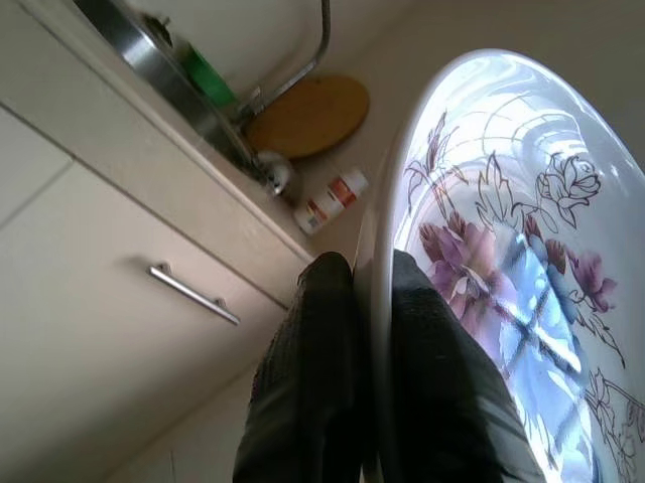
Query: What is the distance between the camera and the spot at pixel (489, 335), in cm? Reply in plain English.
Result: The camera sees the spot at pixel (489, 335) at a depth of 13 centimetres.
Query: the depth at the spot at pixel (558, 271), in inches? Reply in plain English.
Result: In this image, the depth of the spot at pixel (558, 271) is roughly 7 inches.
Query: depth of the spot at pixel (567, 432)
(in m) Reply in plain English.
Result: The depth of the spot at pixel (567, 432) is 0.15 metres.
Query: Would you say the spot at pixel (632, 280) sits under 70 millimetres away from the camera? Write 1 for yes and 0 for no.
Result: 0
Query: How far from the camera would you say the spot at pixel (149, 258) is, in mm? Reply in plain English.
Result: Looking through the camera, the spot at pixel (149, 258) is about 465 millimetres away.
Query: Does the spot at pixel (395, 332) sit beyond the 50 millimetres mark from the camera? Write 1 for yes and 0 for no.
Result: 1
